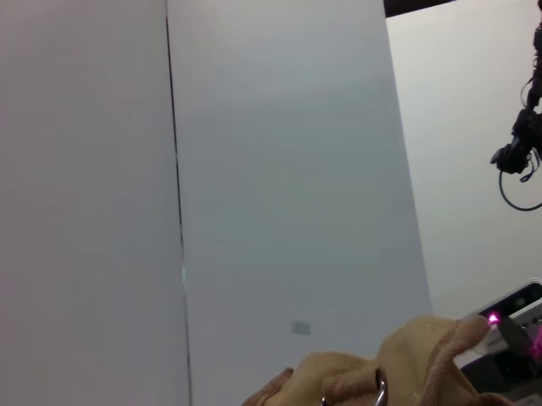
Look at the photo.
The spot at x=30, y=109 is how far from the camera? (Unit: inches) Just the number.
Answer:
24.7
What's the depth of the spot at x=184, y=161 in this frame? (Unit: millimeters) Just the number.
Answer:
975
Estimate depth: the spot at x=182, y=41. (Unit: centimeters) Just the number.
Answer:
102.2
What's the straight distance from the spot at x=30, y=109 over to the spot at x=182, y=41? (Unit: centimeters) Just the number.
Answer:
46.2
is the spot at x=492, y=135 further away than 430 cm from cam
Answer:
no
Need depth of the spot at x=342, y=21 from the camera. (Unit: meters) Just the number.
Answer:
0.932
